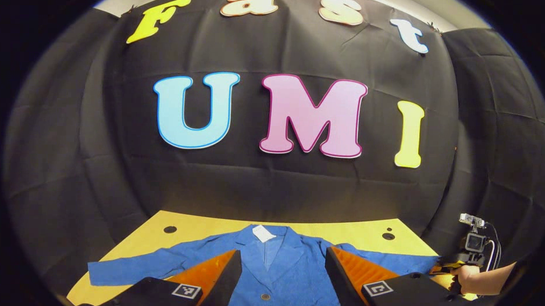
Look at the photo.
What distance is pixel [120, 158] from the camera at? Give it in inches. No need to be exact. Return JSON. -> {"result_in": 24}
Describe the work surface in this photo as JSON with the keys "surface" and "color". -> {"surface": "table", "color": "yellow"}
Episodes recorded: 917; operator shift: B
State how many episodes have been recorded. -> 917 episodes
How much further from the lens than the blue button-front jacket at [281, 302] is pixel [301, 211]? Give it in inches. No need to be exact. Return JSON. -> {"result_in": 16}
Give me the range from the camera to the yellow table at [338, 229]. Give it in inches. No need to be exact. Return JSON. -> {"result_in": 24}
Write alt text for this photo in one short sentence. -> A gripper faces a blue garment laid out on a table, with colorful letters on a dark backdrop.
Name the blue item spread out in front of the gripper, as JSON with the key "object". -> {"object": "jacket"}
